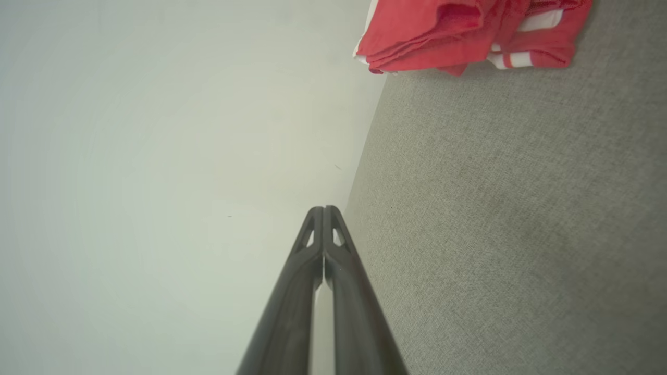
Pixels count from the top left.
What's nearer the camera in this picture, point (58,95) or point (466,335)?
point (466,335)
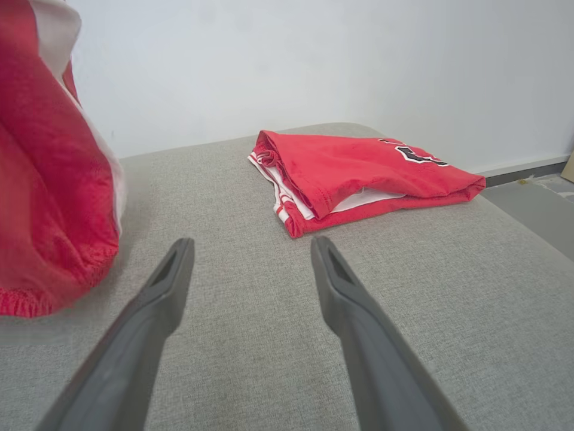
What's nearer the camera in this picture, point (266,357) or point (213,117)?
point (266,357)
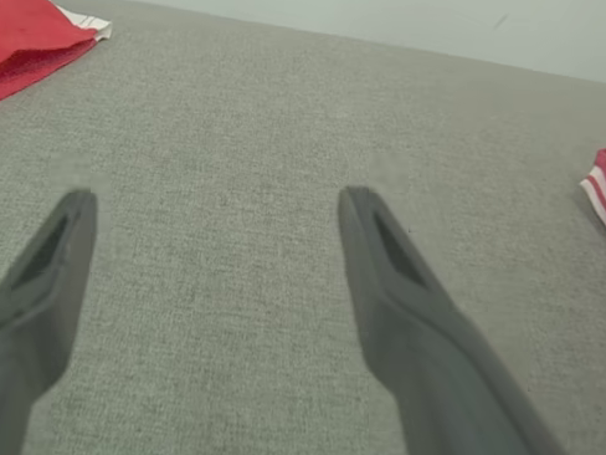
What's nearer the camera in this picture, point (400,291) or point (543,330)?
point (400,291)
